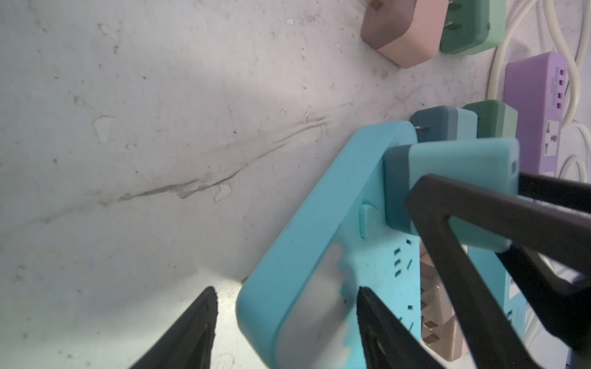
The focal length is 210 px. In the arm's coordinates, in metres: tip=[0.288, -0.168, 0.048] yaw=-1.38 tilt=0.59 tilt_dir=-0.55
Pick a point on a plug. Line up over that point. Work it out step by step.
Plug: pixel (447, 172)
Going straight down, the gripper lands at: (290, 301)
Error right in the image: about 0.055 m
Error up in the image: about 0.054 m
Image right, in the arm's axes = (cos(yaw), sin(yaw)) = (cos(-1.38), sin(-1.38)) = (0.190, -0.982)
Image up, in the arm's axes = (-sin(yaw), cos(yaw)) = (0.982, 0.190)
Move = error right * image right + error up * image up = 0.055 * (0.190, -0.982) + 0.054 * (0.982, 0.190) = (0.063, -0.044) m
Goal = tip + move = (0.288, -0.168) + (0.063, -0.044) = (0.351, -0.212) m
Length of the move = sqrt(0.063^2 + (-0.044)^2) = 0.077 m
Lined up before moving (within 0.02 m)? 0.077 >= 0.02, so no
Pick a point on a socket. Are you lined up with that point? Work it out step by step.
Socket: pixel (306, 243)
Going straight down, the gripper lands at: (290, 301)
Error right in the image: about 0.008 m
Error up in the image: about 0.025 m
Image right, in the arm's axes = (cos(yaw), sin(yaw)) = (cos(-1.38), sin(-1.38)) = (0.190, -0.982)
Image up, in the arm's axes = (-sin(yaw), cos(yaw)) = (0.982, 0.190)
Move = error right * image right + error up * image up = 0.008 * (0.190, -0.982) + 0.025 * (0.982, 0.190) = (0.026, -0.003) m
Goal = tip + move = (0.288, -0.168) + (0.026, -0.003) = (0.314, -0.171) m
Length of the move = sqrt(0.026^2 + (-0.003)^2) = 0.026 m
Lined up (within 0.02 m)? 0.026 >= 0.02, so no
